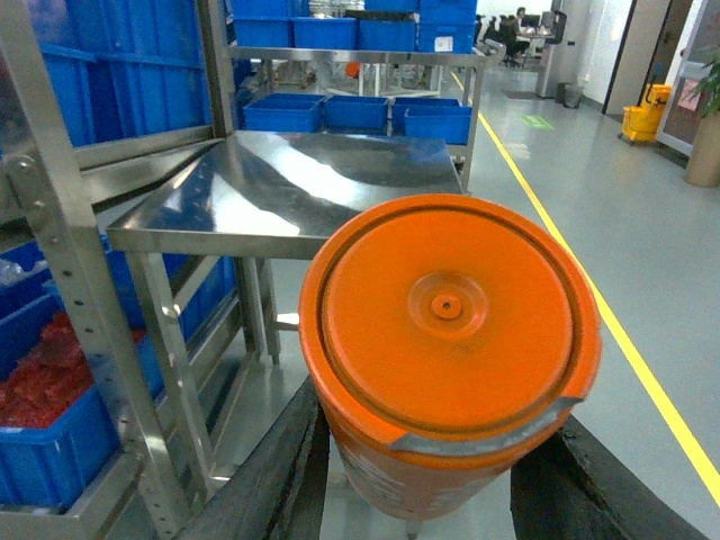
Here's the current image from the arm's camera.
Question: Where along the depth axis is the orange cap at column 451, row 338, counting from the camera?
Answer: 65mm

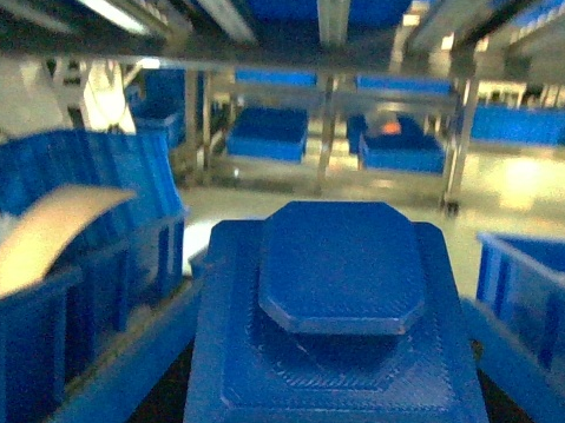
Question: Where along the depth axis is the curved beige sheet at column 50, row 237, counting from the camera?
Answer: 523mm

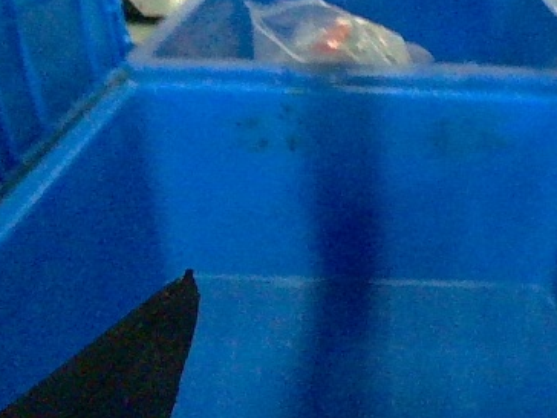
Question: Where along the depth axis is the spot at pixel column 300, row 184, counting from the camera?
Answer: 432mm

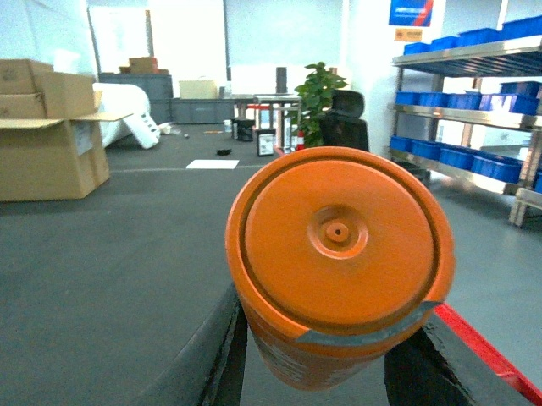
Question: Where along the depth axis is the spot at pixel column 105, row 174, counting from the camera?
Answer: 1270mm

